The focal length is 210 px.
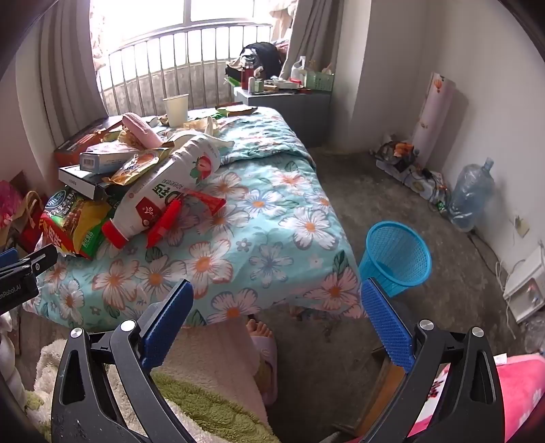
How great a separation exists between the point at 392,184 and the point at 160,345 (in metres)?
1.395

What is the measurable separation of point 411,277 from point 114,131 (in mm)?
1062

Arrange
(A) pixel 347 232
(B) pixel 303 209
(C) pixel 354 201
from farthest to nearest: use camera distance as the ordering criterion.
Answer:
(C) pixel 354 201, (A) pixel 347 232, (B) pixel 303 209

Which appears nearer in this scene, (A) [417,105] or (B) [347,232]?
(B) [347,232]

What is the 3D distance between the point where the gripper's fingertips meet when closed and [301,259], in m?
0.080

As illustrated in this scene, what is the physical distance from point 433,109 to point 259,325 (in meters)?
1.496

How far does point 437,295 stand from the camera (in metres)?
0.680

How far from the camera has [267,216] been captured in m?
0.243

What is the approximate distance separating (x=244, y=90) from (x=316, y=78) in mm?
465

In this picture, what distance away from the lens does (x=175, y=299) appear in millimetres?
87

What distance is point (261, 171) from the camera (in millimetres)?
335

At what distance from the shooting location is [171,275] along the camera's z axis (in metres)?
0.202

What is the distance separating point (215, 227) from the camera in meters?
0.234

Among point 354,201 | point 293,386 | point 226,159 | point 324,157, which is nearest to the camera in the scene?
point 226,159

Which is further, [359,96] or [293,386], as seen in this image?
[359,96]

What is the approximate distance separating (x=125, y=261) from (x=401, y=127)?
1.854 metres

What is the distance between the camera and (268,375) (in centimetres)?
43.8

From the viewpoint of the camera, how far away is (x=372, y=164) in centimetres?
132.1

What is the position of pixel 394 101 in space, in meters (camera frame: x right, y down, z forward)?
(0.861, -0.901, 1.171)

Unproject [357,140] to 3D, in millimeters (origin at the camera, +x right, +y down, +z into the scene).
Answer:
(577, -601, 1352)

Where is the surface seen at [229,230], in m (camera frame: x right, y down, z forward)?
(-0.054, 0.007, 0.228)

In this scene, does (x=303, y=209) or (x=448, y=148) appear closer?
(x=303, y=209)

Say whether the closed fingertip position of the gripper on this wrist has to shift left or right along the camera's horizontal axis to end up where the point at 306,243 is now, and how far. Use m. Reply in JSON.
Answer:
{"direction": "right", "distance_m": 0.029}

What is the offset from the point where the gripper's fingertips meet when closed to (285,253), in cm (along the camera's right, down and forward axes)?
(0.7, -0.8, 7.9)

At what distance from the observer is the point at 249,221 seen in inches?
9.27

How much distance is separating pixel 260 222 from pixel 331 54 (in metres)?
1.540

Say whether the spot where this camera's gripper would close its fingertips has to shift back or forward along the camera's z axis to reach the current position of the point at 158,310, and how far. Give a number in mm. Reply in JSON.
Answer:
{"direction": "back", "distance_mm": 54}
